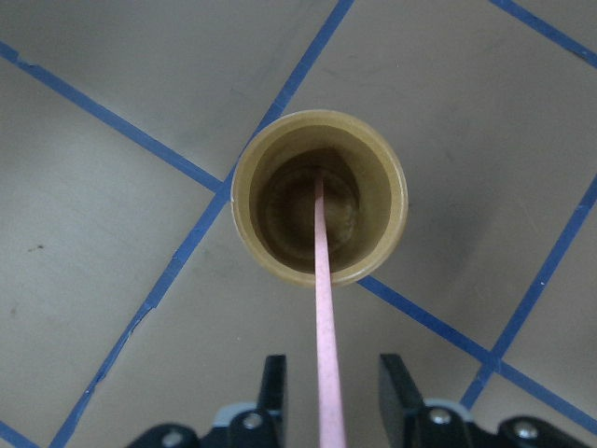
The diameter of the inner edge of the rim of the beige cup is 7.3 cm.
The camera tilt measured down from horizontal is 88°.
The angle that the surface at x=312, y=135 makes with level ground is 87°.
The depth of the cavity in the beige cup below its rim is 11.7 cm.
